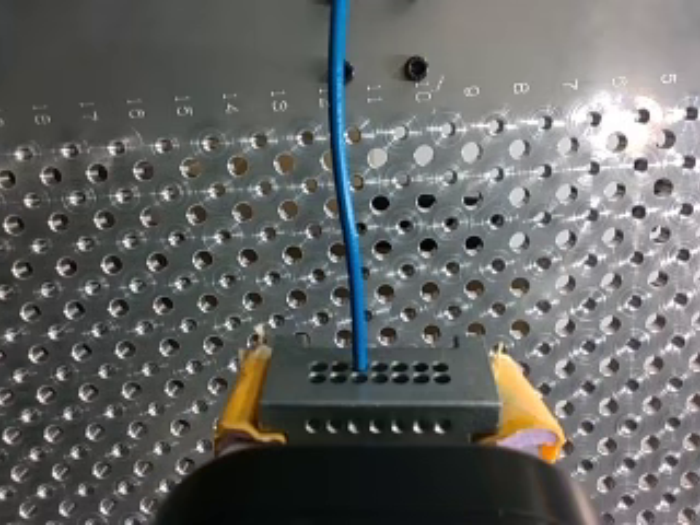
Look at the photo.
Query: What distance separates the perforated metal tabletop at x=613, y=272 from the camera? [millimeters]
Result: Estimated at 288 mm.
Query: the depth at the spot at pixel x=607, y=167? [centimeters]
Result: The depth is 27.8 cm.
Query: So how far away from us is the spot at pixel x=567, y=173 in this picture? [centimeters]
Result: The depth is 27.9 cm.
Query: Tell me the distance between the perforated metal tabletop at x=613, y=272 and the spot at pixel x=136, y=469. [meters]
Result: It's about 0.241 m.
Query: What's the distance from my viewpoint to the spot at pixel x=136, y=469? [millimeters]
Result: About 319 mm from the camera.
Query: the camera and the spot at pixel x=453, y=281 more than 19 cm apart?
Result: yes
